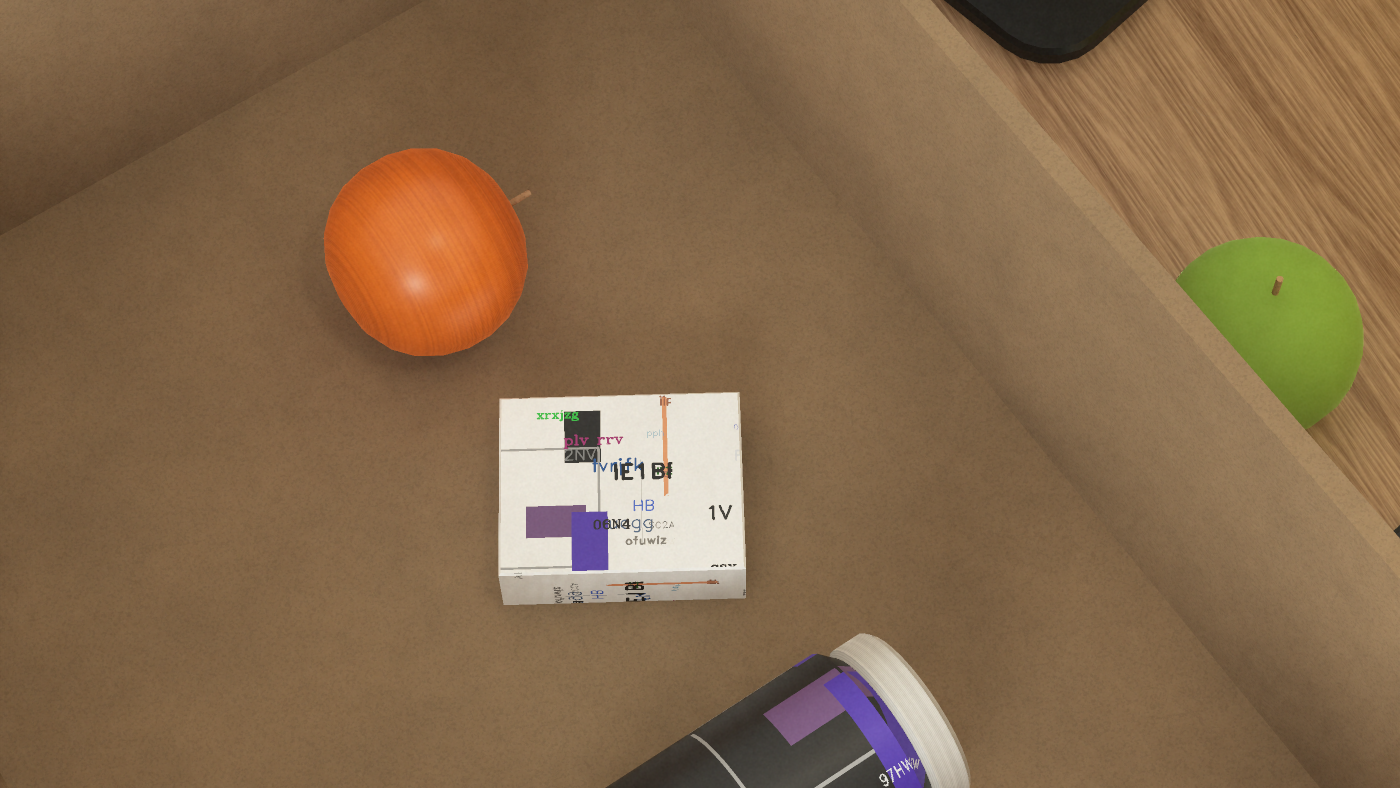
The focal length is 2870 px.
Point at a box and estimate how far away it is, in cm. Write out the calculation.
Position in the image: (621, 498)
Edges: (499, 501), (742, 495)
Apparent size = sqrt((742 - 499)^2 + (501 - 495)^2) = 243 px
Real size ≈ 8.8 cm
Distance from the camera = focal length * real size / apparent size = 2870 * 8.8 / 243 = 103.9 cm
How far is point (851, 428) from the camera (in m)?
1.081
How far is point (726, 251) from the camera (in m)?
1.116
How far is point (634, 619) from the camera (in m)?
1.046
